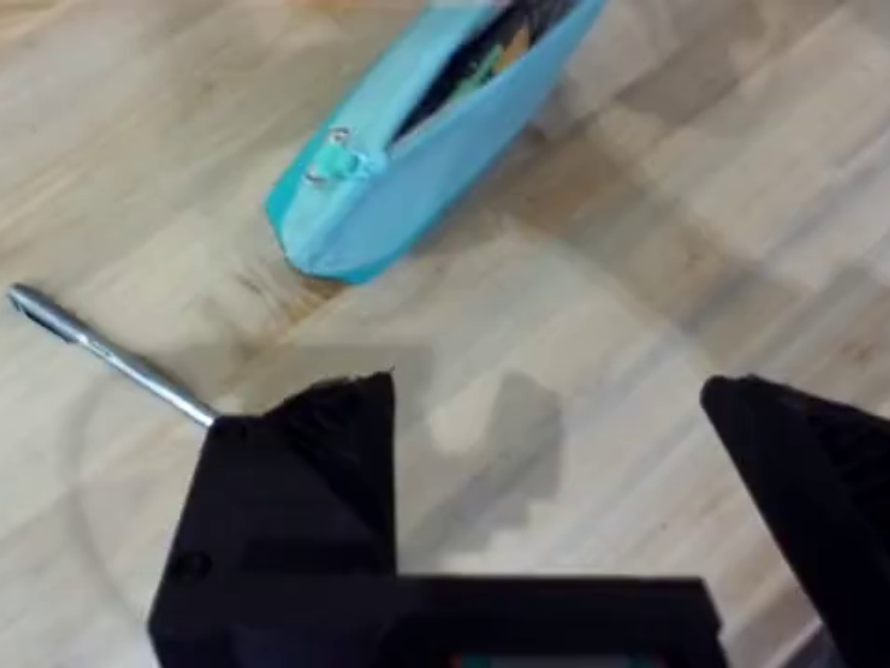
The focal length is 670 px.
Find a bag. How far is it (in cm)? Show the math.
Position in the image: (442, 102)
Opposite edges: (373, 67), (487, 166)
Span in pixels = √((487 − 373)² + (166 − 67)²) = 151 px
True span ≈ 8.1 cm
Distance = focal length × true span / span in pixels = 670 × 8.1 / 151 = 35.9 cm
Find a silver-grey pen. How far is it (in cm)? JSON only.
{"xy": [38, 307], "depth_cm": 36.5}
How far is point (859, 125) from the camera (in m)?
0.478
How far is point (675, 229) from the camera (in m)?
0.446
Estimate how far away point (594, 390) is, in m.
0.426
